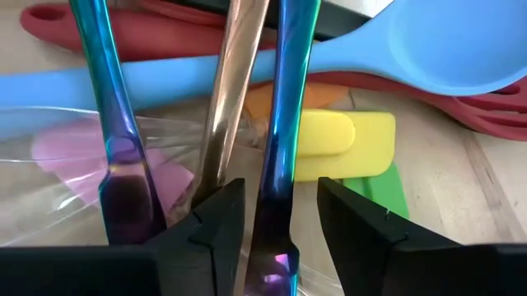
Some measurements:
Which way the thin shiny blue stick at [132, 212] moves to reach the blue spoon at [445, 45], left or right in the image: right.
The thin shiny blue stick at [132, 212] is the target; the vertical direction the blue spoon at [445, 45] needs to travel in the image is down.
